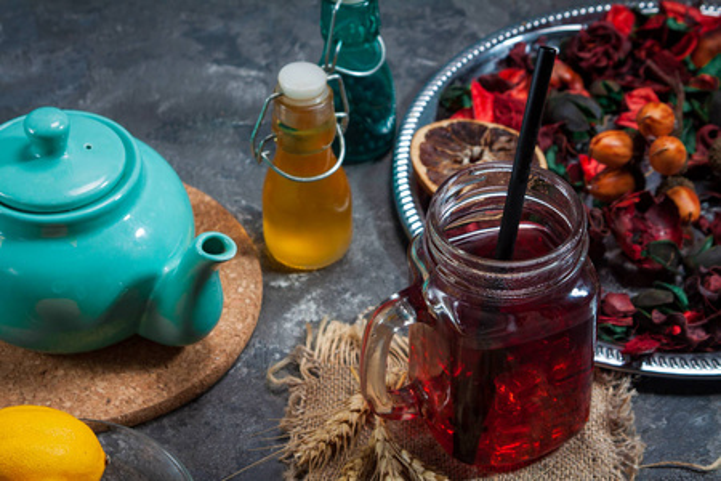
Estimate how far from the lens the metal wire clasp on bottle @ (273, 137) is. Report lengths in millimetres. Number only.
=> 661
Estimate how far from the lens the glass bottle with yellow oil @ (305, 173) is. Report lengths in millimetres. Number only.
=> 660
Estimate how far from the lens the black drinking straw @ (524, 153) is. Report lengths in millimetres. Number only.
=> 496
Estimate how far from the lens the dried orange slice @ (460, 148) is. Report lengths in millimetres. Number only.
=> 704
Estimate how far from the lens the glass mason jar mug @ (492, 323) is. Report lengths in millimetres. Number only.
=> 532
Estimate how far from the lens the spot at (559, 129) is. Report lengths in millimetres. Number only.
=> 728
